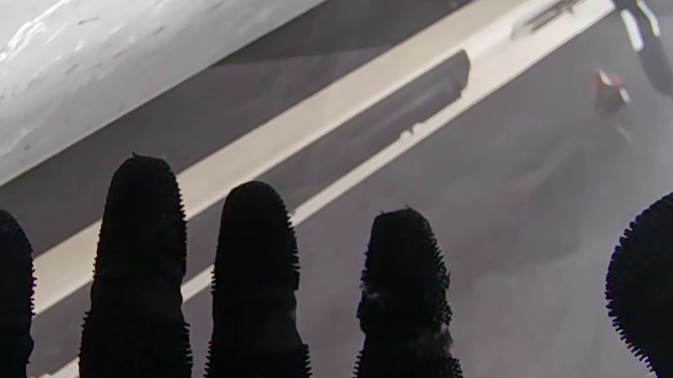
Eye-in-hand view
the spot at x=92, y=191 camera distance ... 18 inches
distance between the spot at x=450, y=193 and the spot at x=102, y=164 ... 15 inches
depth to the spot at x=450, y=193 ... 25 inches
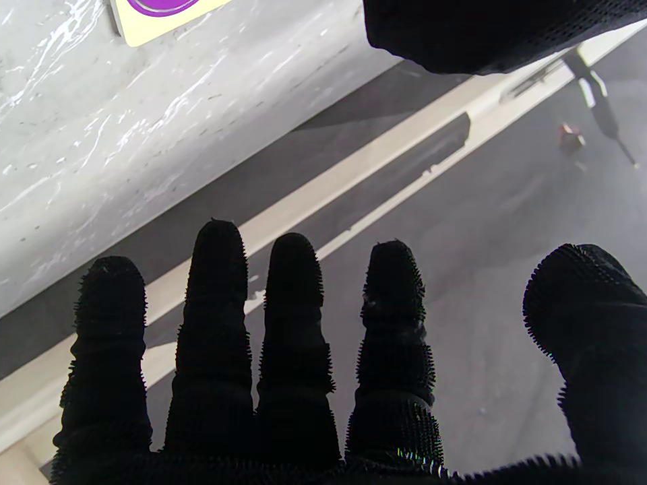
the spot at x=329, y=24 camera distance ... 11 inches
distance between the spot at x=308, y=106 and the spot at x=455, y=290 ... 14 inches
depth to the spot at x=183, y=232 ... 18 inches
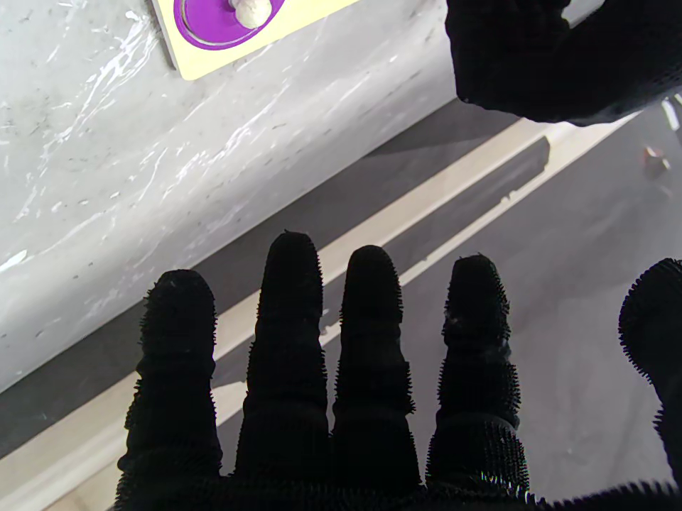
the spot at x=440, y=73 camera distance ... 16 inches
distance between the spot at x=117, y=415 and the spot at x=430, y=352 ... 15 inches
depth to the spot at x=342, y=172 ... 20 inches
